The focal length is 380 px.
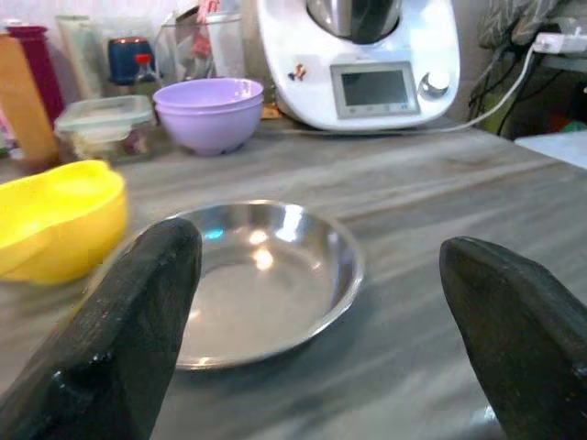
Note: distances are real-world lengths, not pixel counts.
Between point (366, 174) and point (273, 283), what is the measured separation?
0.220 metres

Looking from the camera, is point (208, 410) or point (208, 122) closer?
point (208, 410)

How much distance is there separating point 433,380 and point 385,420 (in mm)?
36

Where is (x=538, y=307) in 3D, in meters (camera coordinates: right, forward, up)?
(0.042, 0.065, -0.016)

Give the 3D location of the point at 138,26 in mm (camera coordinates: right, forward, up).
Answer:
(-269, 621, 322)

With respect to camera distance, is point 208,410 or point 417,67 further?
point 417,67

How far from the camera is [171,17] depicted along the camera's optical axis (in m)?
0.622

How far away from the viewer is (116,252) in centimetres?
24.6

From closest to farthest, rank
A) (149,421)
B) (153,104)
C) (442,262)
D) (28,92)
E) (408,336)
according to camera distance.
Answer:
1. (149,421)
2. (442,262)
3. (408,336)
4. (28,92)
5. (153,104)

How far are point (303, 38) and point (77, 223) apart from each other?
430 millimetres

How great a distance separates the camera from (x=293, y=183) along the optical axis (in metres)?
0.416

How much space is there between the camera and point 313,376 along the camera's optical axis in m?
0.197

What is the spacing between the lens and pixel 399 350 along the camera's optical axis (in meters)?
0.211

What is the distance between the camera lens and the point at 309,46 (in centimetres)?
54.0

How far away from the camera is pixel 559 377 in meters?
0.060

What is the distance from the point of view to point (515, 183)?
0.402 metres

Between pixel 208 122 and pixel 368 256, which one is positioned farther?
pixel 208 122

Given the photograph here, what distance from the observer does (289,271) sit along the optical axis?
0.266 m

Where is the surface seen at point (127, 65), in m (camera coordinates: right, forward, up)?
(-0.279, 0.603, 0.248)

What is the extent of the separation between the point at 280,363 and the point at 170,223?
0.455 ft

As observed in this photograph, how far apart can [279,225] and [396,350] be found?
0.419 feet

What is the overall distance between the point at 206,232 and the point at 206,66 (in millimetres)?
460

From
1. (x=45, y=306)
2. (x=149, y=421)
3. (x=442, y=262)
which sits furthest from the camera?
(x=45, y=306)
